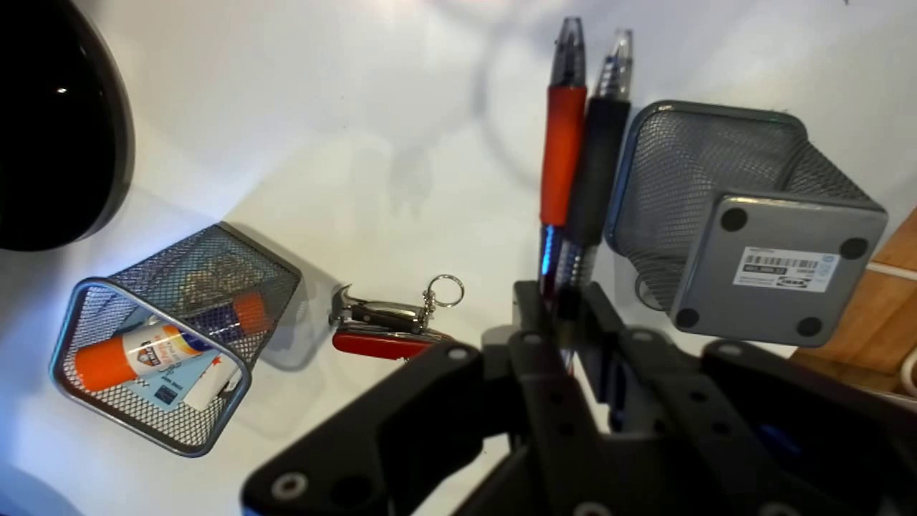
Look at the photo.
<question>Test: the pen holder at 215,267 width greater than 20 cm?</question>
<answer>no</answer>
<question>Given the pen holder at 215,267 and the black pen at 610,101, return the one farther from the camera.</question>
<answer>the pen holder</answer>
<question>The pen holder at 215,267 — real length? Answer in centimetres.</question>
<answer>around 14.0 cm</answer>
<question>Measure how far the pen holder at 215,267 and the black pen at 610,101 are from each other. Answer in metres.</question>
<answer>around 0.292 m</answer>
